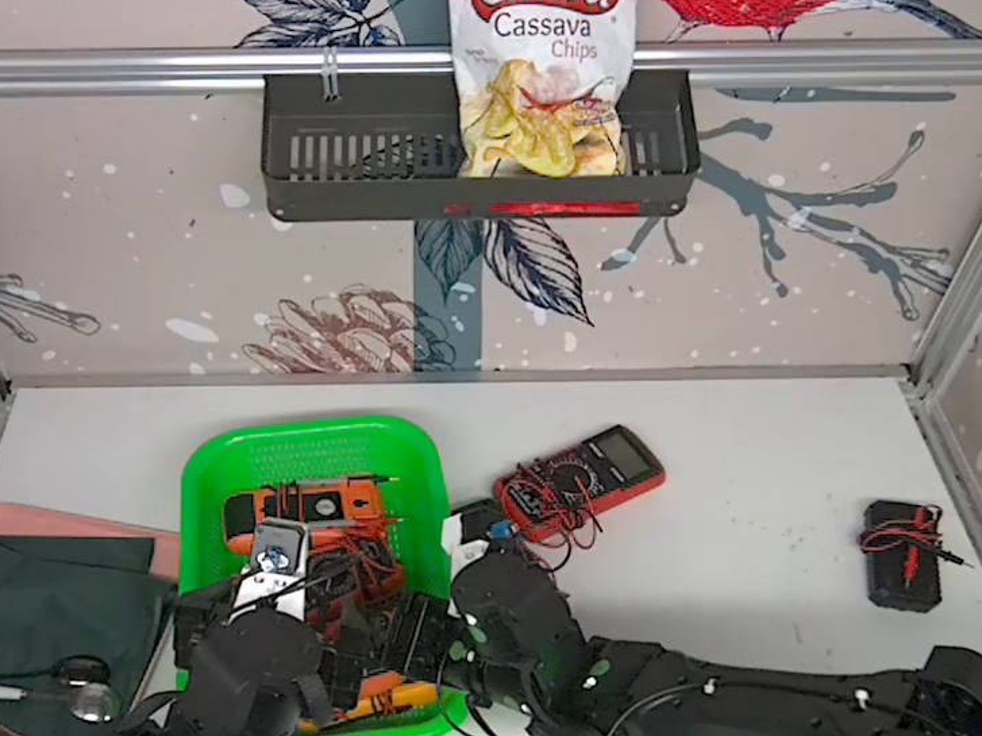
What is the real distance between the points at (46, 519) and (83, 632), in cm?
16.6
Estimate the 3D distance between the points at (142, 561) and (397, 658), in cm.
39.6
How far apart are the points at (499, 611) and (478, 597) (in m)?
0.02
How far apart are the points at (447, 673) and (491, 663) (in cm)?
7.3
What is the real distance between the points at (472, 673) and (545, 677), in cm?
8.2
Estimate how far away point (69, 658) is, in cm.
98.4
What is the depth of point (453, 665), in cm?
75.5
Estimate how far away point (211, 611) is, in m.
0.69
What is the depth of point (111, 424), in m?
1.19
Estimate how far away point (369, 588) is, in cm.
97.5
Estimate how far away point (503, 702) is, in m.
0.73
